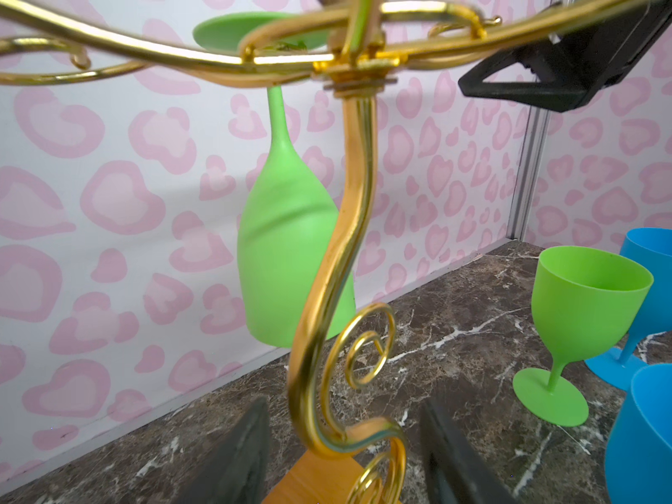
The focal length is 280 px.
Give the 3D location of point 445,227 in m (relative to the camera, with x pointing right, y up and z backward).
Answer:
(0.237, 0.051, -0.601)

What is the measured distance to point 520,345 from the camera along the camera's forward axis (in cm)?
40.0

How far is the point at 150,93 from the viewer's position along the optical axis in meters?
0.291

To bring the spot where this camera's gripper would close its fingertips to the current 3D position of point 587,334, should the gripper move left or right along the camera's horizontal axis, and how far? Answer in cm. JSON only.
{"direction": "right", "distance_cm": 22.6}

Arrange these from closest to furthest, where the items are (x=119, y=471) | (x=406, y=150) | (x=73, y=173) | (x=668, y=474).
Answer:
(x=668, y=474) → (x=73, y=173) → (x=119, y=471) → (x=406, y=150)

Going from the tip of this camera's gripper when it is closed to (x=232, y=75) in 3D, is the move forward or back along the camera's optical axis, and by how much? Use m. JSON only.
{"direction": "back", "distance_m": 0.033}

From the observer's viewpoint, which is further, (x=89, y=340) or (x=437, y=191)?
(x=437, y=191)

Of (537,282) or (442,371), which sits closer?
(537,282)

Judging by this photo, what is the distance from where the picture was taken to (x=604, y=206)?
588mm

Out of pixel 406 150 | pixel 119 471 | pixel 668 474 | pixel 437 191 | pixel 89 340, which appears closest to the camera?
pixel 668 474

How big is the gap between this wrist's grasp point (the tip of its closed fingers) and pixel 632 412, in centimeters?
16.4

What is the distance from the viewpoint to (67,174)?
27.6cm

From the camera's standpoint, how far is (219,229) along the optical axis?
14.28 inches

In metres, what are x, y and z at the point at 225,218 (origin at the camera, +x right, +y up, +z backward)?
(-0.140, 0.040, -0.363)

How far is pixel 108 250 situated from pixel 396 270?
44.2 centimetres

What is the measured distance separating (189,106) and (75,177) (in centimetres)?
12.6

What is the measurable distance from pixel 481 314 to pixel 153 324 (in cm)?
47.9

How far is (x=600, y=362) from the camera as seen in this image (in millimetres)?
359

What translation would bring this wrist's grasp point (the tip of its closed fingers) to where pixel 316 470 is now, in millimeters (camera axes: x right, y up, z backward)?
(-21, -142, -171)

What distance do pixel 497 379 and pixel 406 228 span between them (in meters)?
0.277

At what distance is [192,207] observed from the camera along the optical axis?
33.9cm

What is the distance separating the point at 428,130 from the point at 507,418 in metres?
0.422

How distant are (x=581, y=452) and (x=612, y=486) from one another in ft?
0.514

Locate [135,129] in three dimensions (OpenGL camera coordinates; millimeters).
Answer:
(-204, 117, -293)

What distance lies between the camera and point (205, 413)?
352 millimetres

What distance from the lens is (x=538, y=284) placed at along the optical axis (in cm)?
27.7

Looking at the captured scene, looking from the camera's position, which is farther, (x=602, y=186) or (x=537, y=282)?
(x=602, y=186)
